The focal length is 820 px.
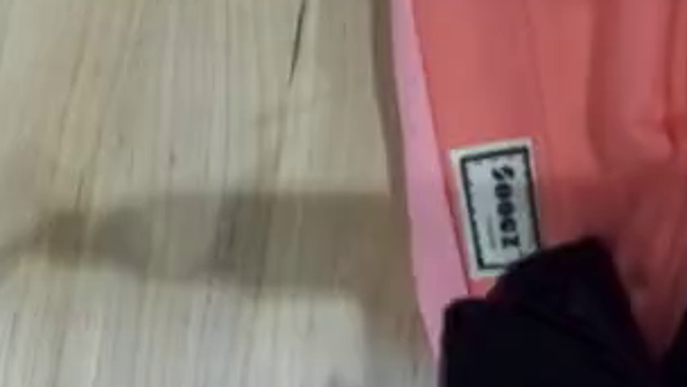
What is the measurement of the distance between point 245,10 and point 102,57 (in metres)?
0.048

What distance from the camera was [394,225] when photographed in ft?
0.870

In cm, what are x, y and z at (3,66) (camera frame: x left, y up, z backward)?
(10.7, 4.0, -27.5)

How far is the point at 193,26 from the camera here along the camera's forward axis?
0.276m

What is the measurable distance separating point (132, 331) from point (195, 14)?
10.4cm

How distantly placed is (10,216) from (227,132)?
2.80 inches

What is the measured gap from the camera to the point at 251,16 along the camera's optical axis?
0.907 feet

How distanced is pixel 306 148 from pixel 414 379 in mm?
82

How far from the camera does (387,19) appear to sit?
0.903 ft

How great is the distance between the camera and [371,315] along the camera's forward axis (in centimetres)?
26.1

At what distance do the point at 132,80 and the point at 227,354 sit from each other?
0.093 m

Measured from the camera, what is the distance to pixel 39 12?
278mm

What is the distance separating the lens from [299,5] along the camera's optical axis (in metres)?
0.277

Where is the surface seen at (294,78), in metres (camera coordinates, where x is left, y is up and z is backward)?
(0.015, 0.038, -0.273)

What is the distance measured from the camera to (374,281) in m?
0.263

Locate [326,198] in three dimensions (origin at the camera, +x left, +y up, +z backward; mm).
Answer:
(5, -2, -267)

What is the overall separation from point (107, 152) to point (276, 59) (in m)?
0.061

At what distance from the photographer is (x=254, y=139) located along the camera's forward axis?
0.887 ft
